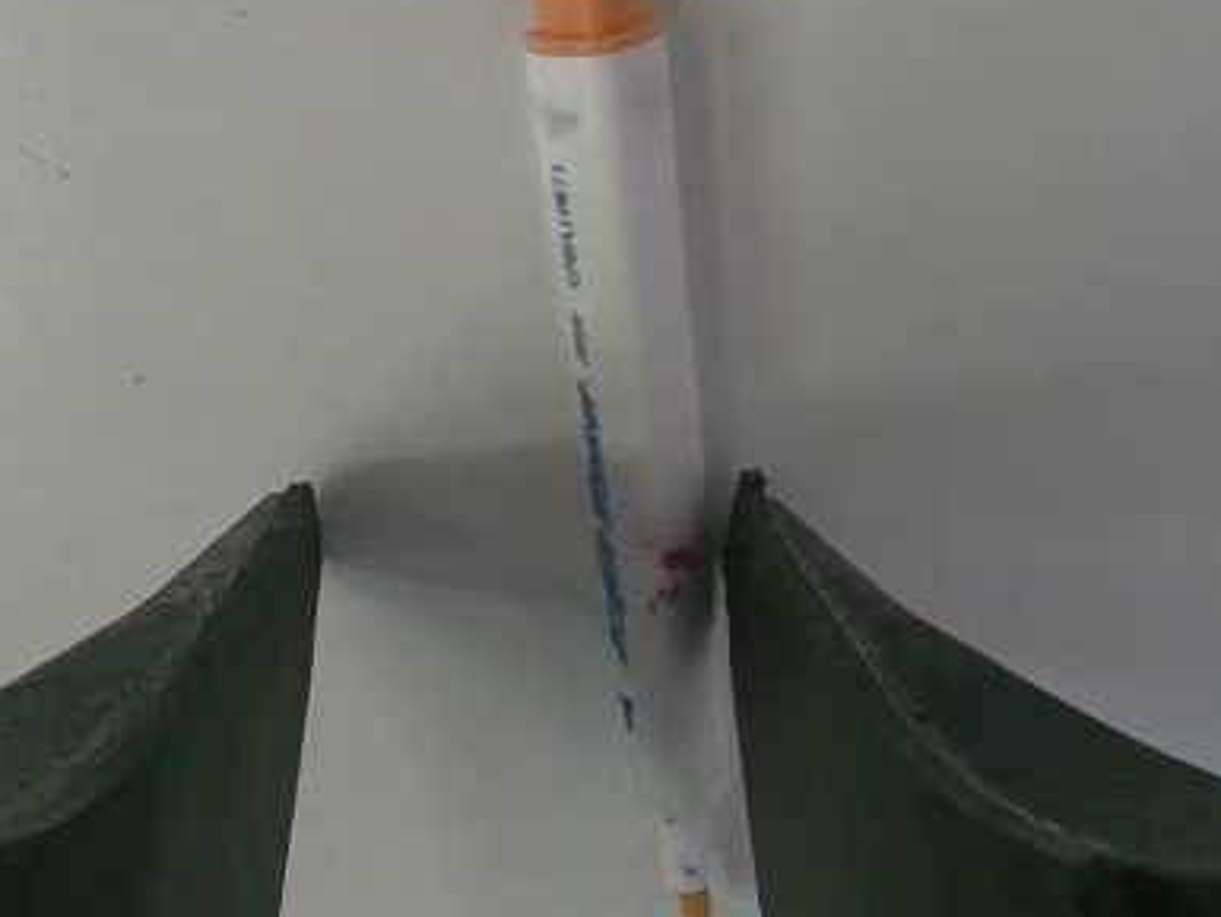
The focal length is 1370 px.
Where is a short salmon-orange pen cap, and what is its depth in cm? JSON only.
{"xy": [597, 14], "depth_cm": 12.8}
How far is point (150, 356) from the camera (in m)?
0.147
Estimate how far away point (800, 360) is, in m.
0.144
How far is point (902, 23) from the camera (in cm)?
13.1
